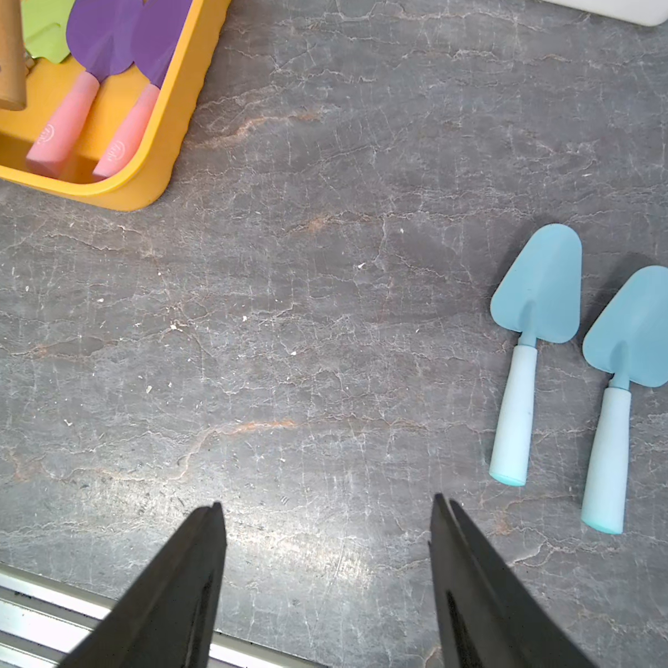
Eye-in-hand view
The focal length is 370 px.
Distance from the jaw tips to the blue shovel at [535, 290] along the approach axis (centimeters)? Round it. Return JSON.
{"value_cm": 24}
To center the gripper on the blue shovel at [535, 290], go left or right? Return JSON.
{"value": "right"}
